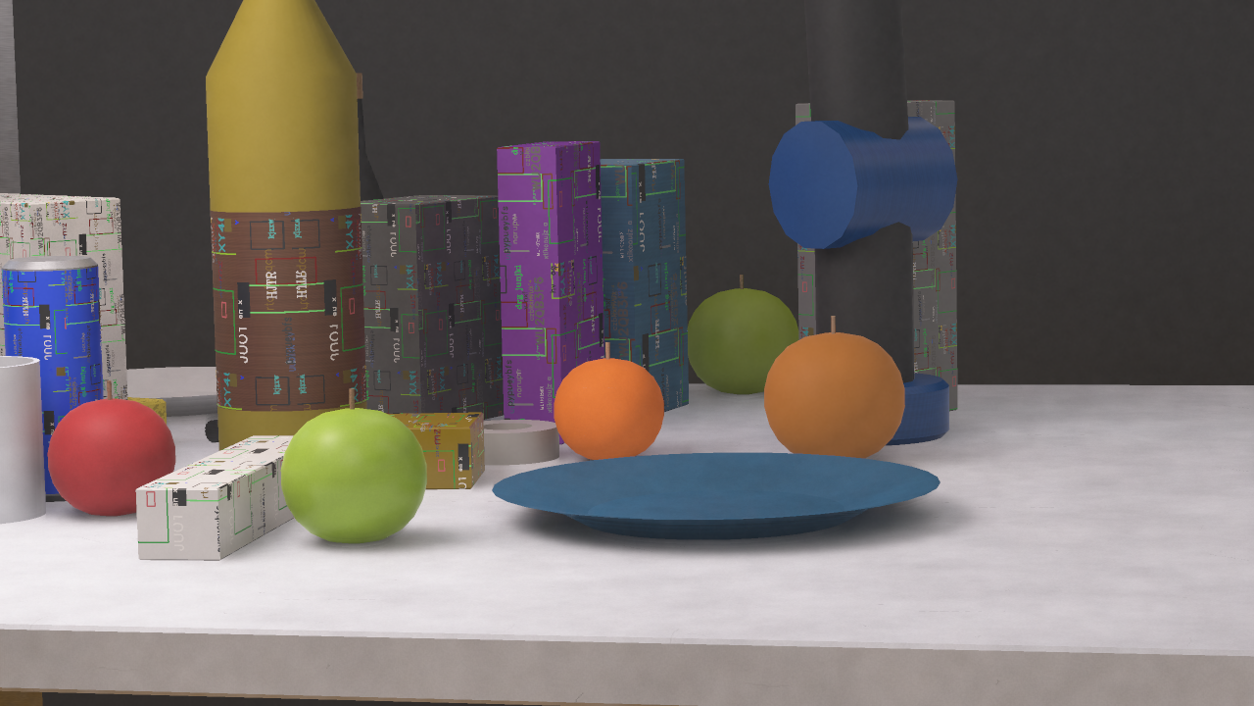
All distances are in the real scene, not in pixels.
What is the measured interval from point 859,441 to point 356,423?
35.7 centimetres

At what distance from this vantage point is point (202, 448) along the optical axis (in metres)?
1.844

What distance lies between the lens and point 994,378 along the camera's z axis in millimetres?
2233

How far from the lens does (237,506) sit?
1461 millimetres

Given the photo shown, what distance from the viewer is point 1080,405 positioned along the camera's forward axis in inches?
77.31

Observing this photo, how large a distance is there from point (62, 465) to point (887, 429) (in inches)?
18.54

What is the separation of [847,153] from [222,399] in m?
0.400

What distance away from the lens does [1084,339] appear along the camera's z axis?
2216 mm

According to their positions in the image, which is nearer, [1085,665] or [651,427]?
[1085,665]

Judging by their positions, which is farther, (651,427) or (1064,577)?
(651,427)

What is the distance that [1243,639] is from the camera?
1.196 metres

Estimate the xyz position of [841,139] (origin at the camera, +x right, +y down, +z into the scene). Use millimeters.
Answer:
(129, -128, 1770)

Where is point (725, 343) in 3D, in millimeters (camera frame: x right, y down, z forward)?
(68, -6, 2028)

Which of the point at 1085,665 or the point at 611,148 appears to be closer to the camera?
the point at 1085,665

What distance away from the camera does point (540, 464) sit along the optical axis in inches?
68.60

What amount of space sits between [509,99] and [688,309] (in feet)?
0.704

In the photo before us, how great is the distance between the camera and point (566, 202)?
1.829 metres
